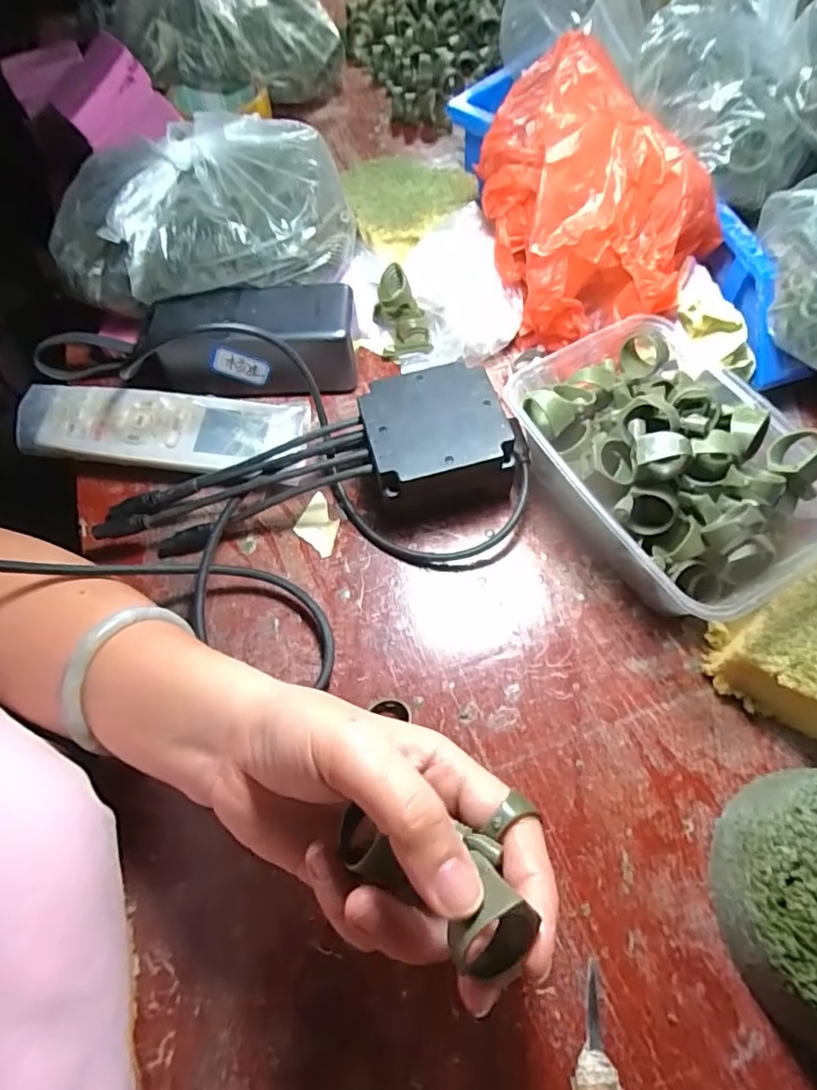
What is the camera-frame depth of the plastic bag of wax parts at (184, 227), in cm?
37.5
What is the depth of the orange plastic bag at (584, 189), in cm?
34.7
